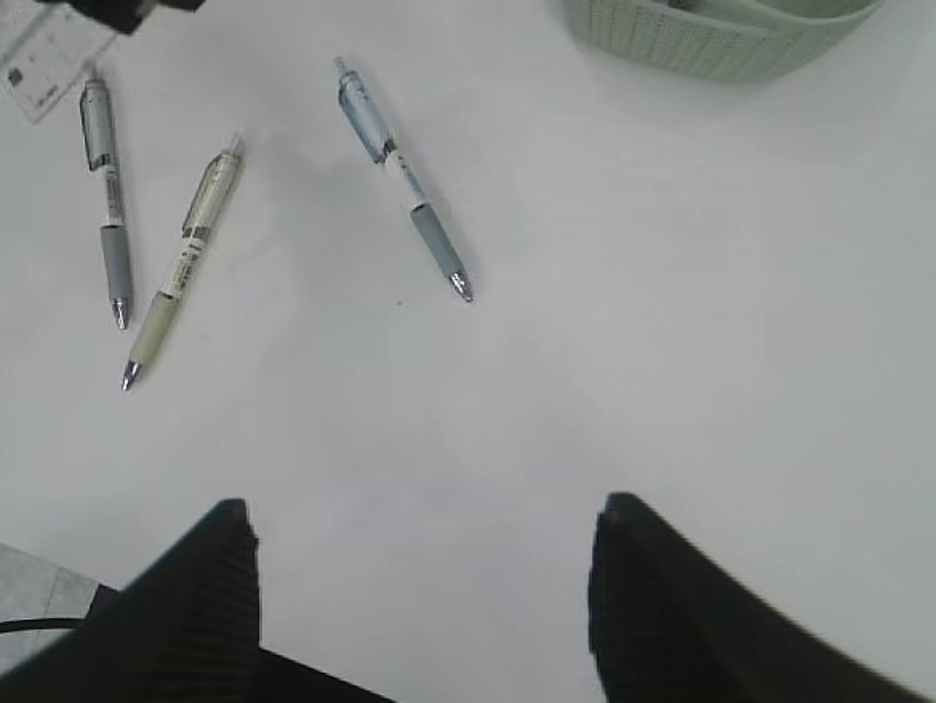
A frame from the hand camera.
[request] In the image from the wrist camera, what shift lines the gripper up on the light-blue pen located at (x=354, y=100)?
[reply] left 28 mm and up 23 mm
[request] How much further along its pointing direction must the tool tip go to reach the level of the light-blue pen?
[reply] 342 mm
